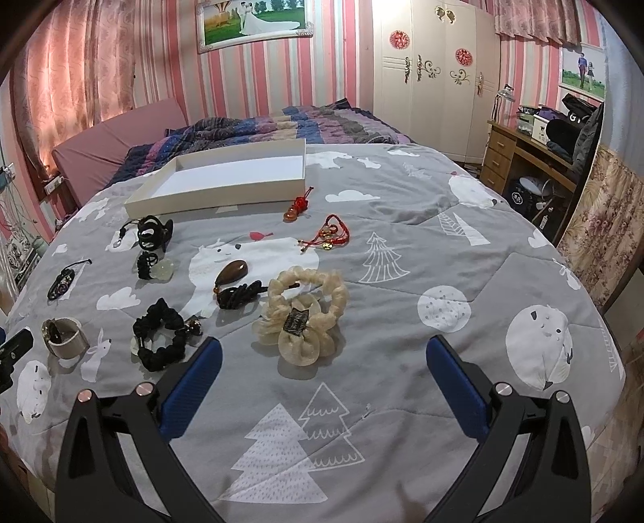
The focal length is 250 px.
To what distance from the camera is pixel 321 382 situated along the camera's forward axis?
0.167 m

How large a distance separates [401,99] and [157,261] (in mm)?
2641

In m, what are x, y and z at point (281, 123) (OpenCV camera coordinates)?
(-0.322, -1.089, 1.680)

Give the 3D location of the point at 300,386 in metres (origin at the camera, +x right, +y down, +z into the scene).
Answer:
(-0.016, 0.089, 0.164)

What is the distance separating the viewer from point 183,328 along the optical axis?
0.187m

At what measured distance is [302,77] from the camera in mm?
2290

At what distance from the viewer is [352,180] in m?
0.410

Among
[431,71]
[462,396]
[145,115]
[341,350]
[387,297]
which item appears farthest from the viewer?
[431,71]

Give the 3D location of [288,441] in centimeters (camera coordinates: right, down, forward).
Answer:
(-2.2, 11.7, 13.1)

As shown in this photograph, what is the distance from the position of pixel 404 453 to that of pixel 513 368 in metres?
0.121

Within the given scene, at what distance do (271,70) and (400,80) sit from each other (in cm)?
145.7

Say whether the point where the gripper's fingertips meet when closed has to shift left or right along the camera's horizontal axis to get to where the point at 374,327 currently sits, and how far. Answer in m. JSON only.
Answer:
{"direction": "right", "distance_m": 0.042}

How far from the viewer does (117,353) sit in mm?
170

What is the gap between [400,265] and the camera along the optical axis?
25.6cm

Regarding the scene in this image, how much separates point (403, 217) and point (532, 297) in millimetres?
201

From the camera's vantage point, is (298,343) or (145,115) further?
(145,115)

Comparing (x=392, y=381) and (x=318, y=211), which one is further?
(x=318, y=211)

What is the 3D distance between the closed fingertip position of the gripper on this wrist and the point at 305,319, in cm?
6.5

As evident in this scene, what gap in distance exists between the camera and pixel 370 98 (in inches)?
83.15

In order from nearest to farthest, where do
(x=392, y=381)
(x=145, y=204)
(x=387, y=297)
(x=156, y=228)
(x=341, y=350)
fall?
(x=392, y=381) → (x=341, y=350) → (x=387, y=297) → (x=156, y=228) → (x=145, y=204)

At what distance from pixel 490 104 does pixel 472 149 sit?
663 mm

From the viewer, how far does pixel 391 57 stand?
1723mm

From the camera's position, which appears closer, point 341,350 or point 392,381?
point 392,381

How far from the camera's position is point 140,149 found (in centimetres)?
136.5

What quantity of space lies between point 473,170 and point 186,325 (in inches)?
127.73

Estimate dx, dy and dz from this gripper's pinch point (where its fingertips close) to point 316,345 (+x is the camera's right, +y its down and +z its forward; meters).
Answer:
(-0.006, 0.024, 0.049)

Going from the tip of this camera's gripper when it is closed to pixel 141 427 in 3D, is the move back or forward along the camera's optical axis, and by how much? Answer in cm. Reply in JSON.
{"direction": "back", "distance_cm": 8.5}
